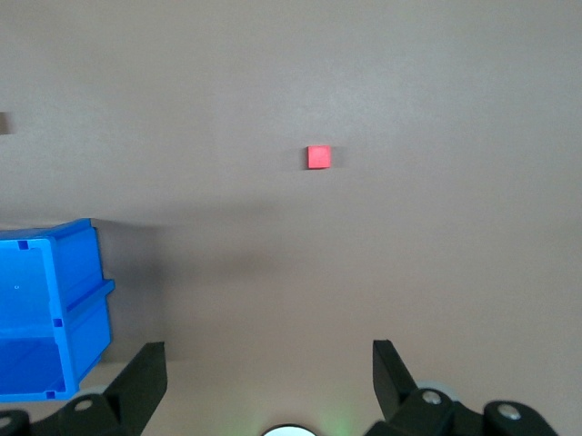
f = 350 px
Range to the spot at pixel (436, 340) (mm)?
667 millimeters.
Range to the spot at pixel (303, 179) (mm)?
607 millimeters.
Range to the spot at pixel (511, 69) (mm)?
572 millimeters.
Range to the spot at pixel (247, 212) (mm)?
617 millimeters.
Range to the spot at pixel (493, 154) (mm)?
599 millimeters.
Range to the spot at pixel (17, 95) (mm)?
576 millimeters.
